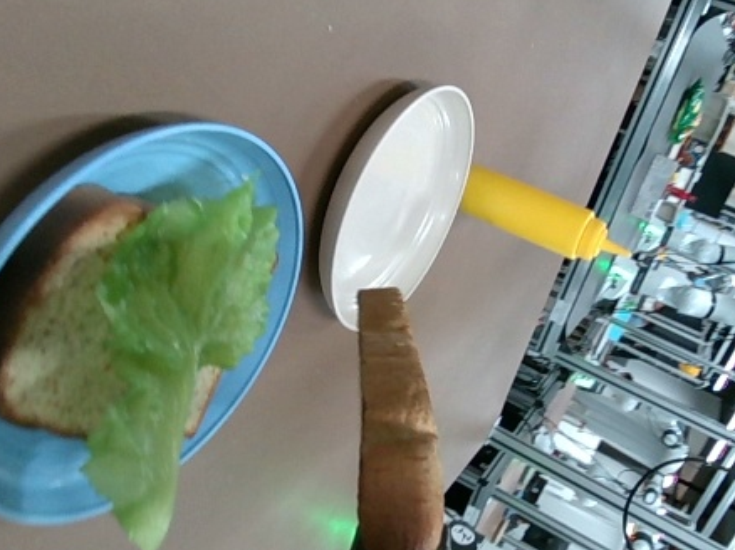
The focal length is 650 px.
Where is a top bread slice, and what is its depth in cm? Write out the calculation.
Pixel: (36, 356)
Edge pixels: (28, 424), (90, 186)
Span in pixels = sqrt((90 - 28)^2 + (424 - 186)^2) = 246 px
Actual span ≈ 10.2 cm
Distance from the camera = focal length * actual span / span in pixels = 650 * 10.2 / 246 = 27.0 cm
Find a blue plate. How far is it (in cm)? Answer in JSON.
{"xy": [20, 473], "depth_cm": 28.5}
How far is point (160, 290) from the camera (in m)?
0.278
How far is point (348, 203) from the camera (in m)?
0.425
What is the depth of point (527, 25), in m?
0.644
